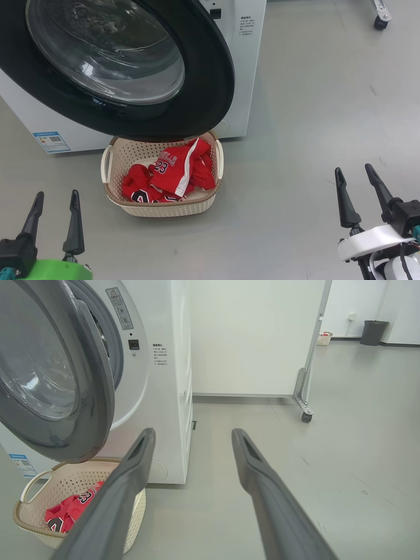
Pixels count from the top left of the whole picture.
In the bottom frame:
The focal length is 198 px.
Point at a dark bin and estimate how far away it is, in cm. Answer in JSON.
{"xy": [373, 332], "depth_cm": 236.5}
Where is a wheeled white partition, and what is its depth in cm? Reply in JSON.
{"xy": [303, 404], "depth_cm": 100.2}
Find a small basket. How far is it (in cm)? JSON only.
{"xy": [325, 338], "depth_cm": 240.8}
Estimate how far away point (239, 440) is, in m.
0.095
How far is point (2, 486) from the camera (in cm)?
67.1
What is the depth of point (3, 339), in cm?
44.4
